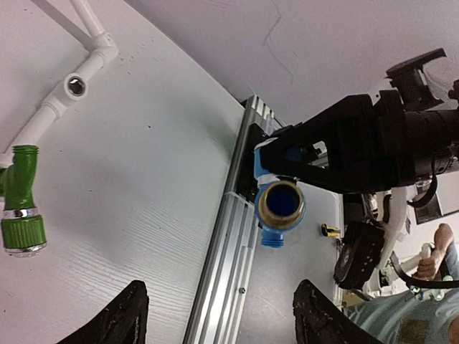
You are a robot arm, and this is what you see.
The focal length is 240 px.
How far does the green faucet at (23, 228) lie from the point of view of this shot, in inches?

Approximately 5.3 inches.

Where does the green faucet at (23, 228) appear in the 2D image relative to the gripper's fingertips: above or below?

In the 2D image, the green faucet at (23, 228) is above the gripper's fingertips.

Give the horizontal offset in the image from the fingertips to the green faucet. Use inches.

Maybe 5.8 inches to the left.

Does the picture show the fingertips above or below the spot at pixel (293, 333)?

The fingertips appear above the spot at pixel (293, 333) in the picture.

